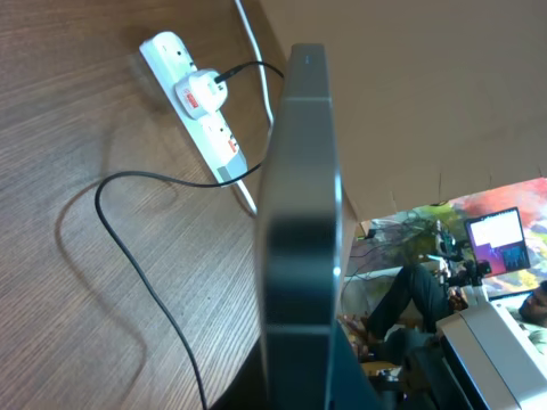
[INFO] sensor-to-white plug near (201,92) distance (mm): 435
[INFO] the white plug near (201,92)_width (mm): 56
